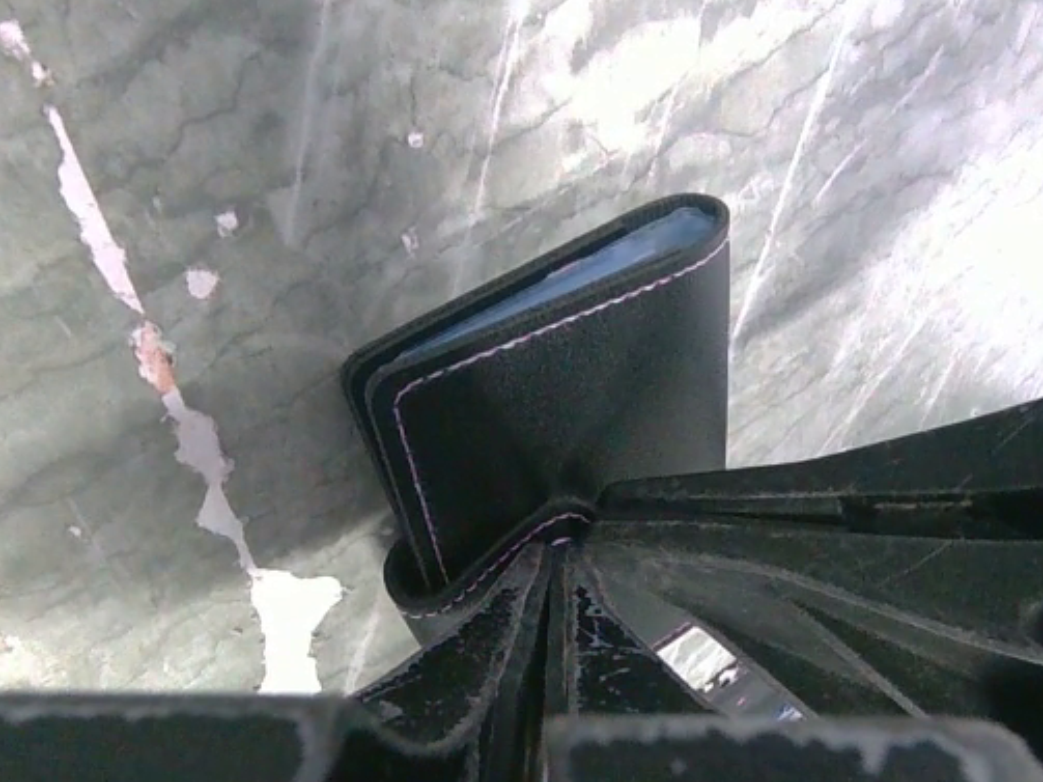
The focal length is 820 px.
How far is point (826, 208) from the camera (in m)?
0.186
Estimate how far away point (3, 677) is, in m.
0.118
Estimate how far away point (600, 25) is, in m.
0.125
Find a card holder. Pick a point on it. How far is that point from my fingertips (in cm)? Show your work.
Where the fingertips would meet: at (594, 564), depth: about 14.9 cm
Card holder: at (569, 378), depth: about 13.4 cm
Forward = object depth - fingertip depth = 13.4 - 14.9 = -1.5 cm
Right of the fingertips: about -0.4 cm
Down from the fingertips: about -3.2 cm
Distance = sqrt(forward^2 + right^2 + down^2) = sqrt((-1.5)^2 + (-0.4)^2 + (-3.2)^2) = 3.6 cm
